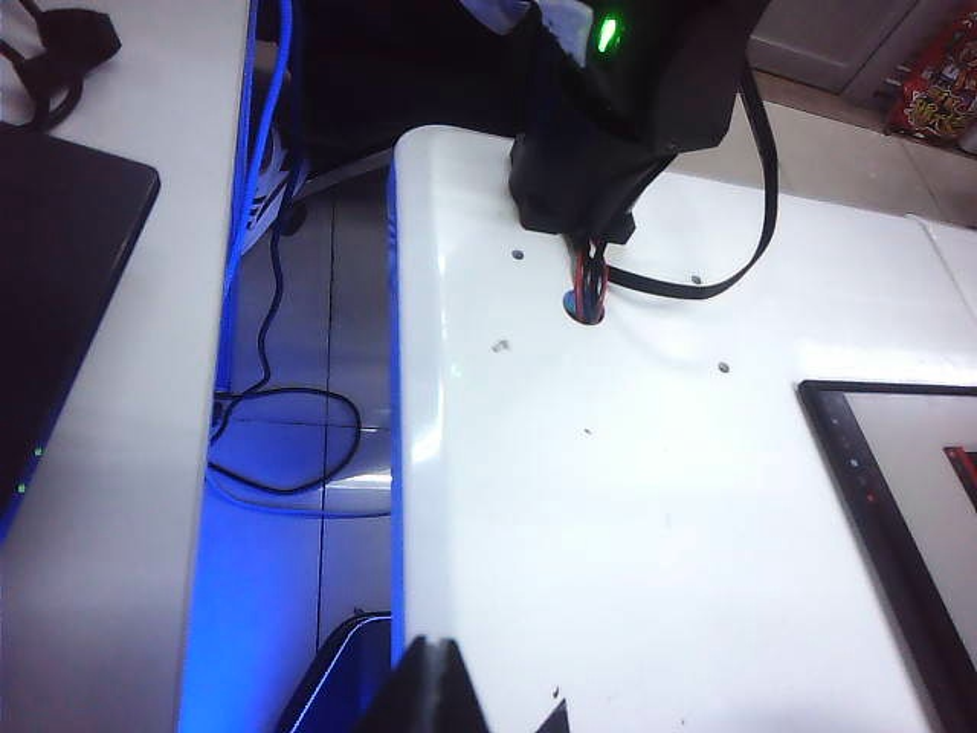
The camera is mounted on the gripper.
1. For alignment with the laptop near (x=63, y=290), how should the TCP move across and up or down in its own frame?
0.095 meters left, then 0.016 meters up
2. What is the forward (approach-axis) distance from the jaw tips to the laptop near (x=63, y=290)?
0.087 meters
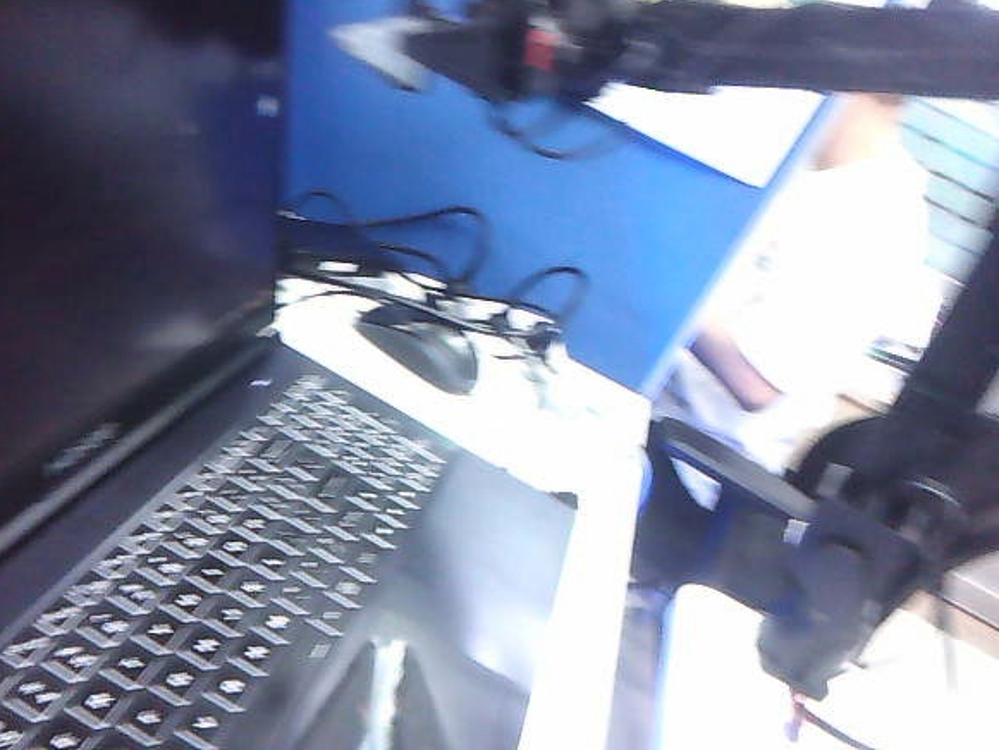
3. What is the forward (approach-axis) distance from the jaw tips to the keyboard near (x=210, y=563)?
0.191 meters
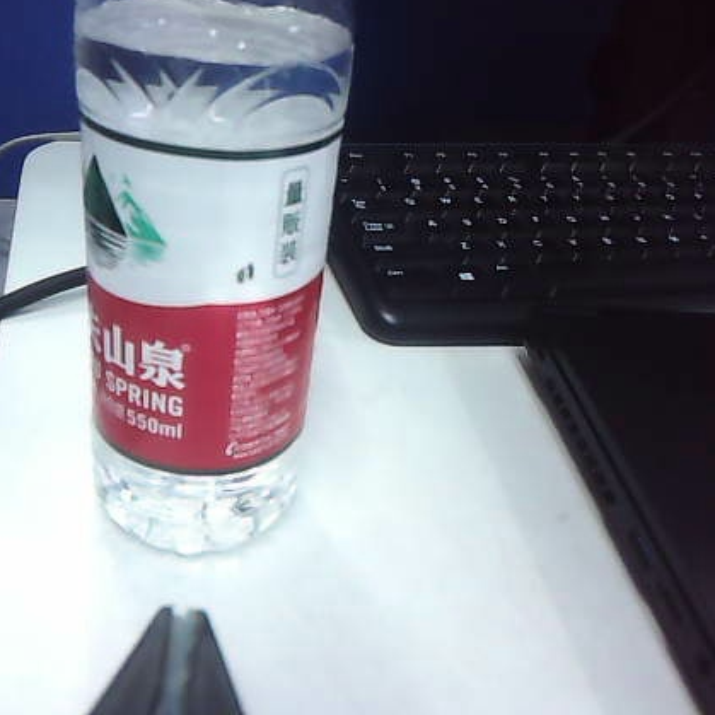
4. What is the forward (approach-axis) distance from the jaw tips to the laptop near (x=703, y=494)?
0.105 meters
